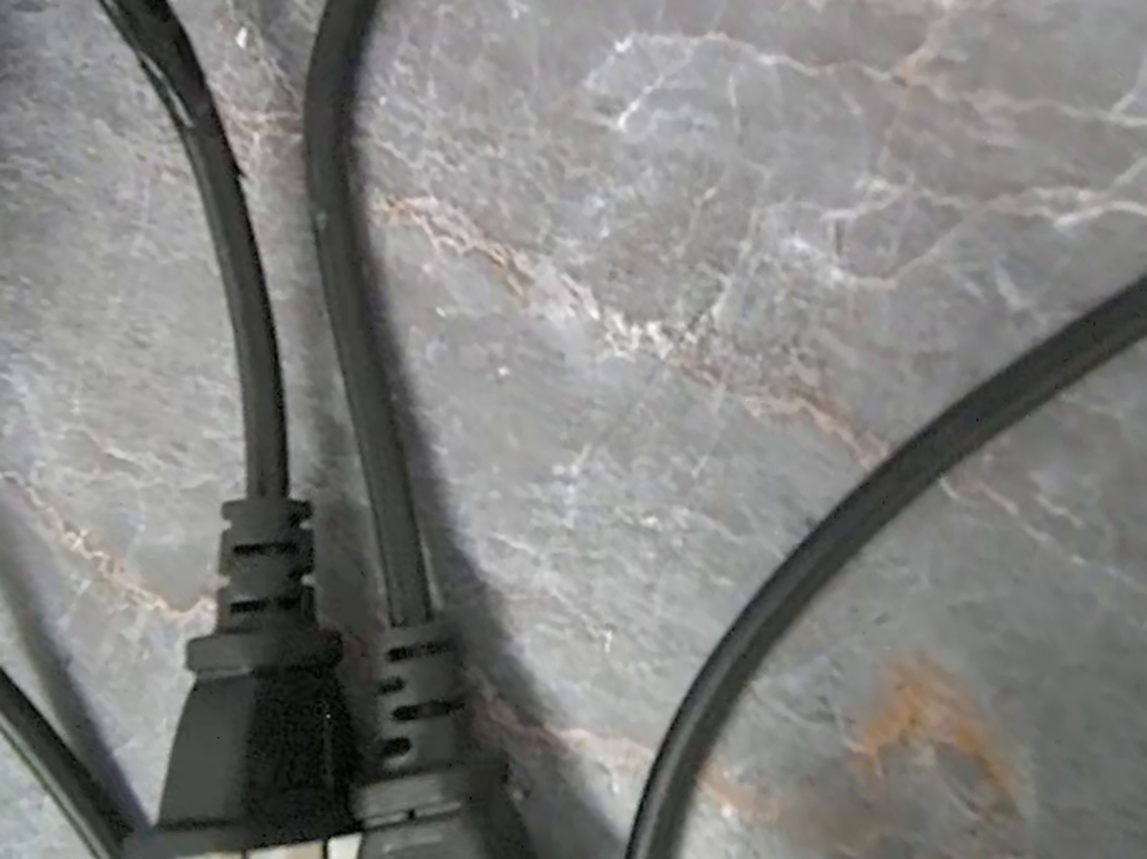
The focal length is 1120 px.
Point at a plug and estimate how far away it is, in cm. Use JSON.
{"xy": [258, 781], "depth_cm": 12.6}
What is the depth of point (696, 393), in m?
0.13
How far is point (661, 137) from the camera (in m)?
0.14
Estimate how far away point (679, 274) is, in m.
0.13
